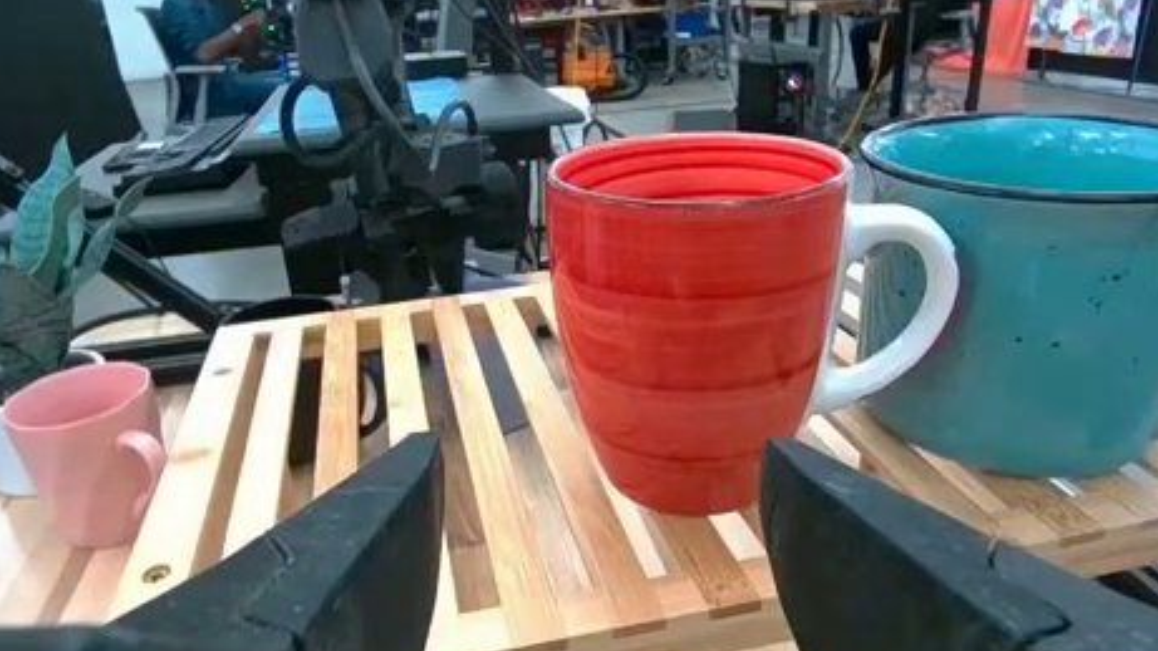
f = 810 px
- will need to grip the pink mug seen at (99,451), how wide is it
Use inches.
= 3.5
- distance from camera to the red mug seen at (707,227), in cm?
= 20.9
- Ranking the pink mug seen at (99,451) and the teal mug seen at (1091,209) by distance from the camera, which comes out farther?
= pink mug
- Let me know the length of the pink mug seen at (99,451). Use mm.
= 132
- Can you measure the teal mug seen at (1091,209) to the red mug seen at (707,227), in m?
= 0.110
